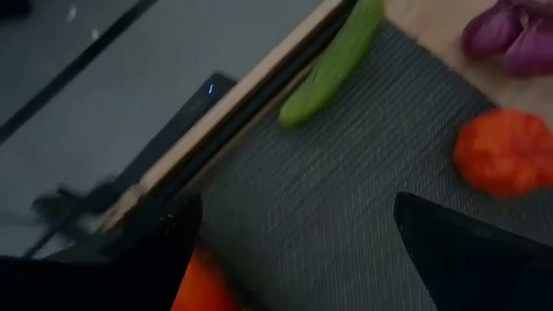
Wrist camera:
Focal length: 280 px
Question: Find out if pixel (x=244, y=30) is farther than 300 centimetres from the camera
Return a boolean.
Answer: false

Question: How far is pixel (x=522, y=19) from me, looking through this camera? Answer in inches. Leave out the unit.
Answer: 10.1

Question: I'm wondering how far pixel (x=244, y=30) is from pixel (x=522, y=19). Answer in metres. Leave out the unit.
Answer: 1.157

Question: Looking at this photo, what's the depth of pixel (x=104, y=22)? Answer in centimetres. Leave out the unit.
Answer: 130.7

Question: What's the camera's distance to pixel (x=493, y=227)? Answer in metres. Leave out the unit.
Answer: 0.076

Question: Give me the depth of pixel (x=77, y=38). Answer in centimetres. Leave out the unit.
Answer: 130.2

